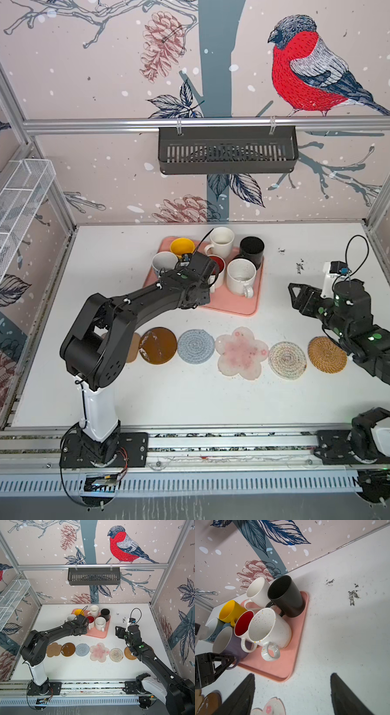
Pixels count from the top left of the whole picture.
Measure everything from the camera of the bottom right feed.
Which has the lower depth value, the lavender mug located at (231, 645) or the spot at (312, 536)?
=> lavender mug located at (231, 645)
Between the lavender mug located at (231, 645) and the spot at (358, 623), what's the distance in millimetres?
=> 348
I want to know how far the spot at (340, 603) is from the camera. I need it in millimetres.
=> 300
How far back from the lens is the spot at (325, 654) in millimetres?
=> 258
